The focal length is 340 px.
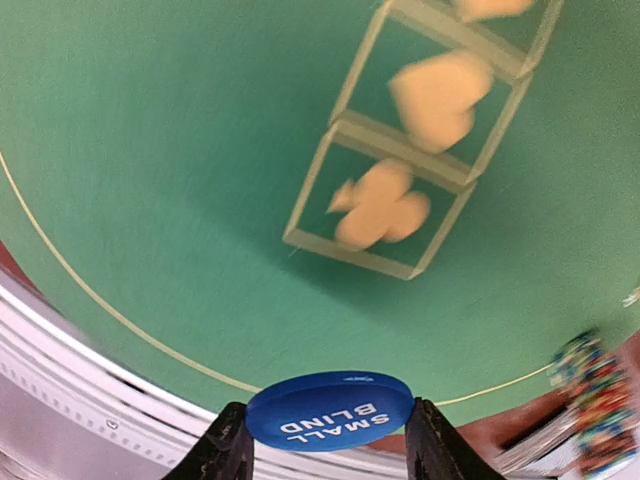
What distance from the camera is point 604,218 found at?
121 millimetres

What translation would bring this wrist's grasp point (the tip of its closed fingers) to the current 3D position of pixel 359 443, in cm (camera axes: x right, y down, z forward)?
(0.9, 0.9, 0.0)

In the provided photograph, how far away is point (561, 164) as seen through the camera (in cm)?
10.9

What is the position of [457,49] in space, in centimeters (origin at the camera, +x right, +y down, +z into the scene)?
(4.2, -5.9, 9.1)

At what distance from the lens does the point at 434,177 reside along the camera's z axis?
112mm

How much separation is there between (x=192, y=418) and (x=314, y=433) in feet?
0.48

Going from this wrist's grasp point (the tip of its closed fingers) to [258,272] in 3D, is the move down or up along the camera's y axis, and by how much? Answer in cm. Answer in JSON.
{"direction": "up", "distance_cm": 4.1}

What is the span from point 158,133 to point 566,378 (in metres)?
0.24

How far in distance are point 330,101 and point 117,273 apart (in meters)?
0.11

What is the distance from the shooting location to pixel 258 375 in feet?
0.53

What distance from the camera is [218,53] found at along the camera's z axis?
0.09 metres

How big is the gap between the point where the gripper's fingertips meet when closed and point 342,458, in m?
0.17

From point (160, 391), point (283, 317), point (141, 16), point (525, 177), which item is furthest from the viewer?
point (160, 391)

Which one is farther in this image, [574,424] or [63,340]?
[574,424]

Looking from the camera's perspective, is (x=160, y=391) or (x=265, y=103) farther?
(x=160, y=391)

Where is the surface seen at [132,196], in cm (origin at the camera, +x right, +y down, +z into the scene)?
(-7.2, -1.5, 11.3)

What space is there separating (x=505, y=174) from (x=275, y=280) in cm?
9.7

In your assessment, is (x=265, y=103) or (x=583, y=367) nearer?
(x=265, y=103)

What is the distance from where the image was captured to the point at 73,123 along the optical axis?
0.10 metres

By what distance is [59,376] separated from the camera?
6.85 inches

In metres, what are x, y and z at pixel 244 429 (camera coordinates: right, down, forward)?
(-0.023, 0.056, 0.087)

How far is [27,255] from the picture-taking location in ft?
0.41

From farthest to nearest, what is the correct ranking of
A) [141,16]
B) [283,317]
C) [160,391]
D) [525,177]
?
[160,391] → [283,317] → [525,177] → [141,16]

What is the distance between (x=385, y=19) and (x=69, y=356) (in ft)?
0.79

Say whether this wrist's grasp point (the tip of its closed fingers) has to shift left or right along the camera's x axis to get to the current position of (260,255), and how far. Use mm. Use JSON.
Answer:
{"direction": "left", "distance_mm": 26}

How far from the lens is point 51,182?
10.8 centimetres

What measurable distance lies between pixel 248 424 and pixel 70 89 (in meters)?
0.13
